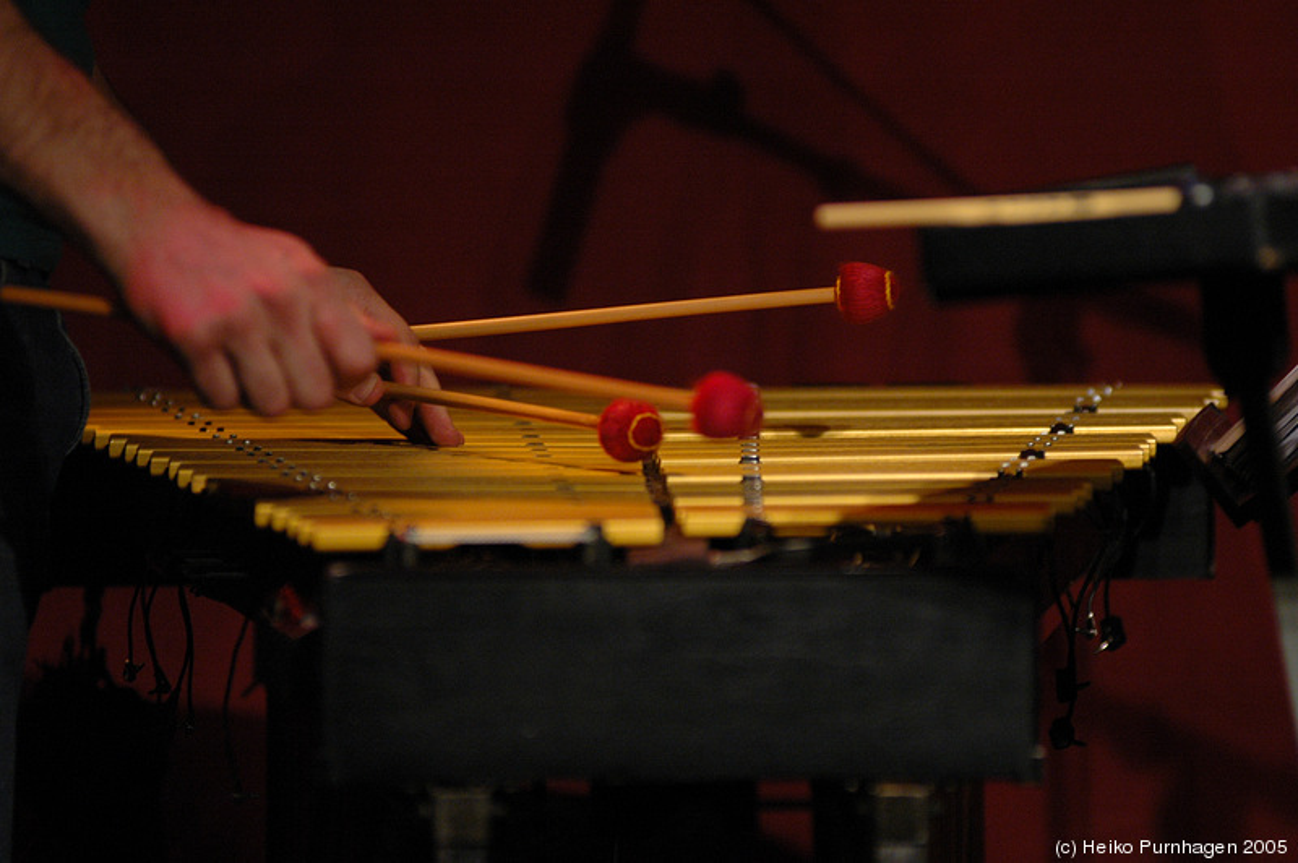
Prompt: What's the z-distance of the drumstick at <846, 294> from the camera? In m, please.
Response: 1.113

